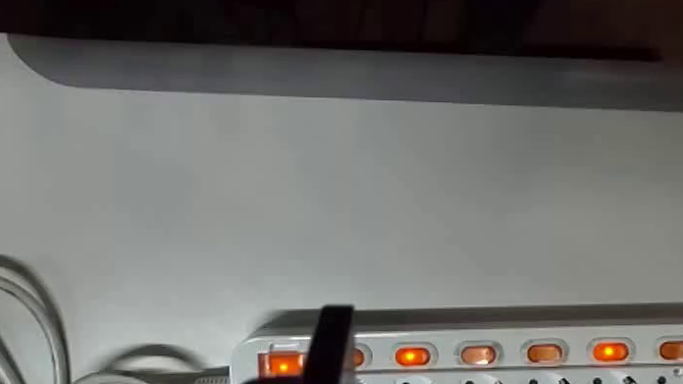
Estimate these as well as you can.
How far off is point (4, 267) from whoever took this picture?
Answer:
Depth: 0.518 metres.
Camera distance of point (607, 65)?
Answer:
Looks like 0.478 metres.
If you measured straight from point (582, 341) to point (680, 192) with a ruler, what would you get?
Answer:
It comes to 0.125 metres.
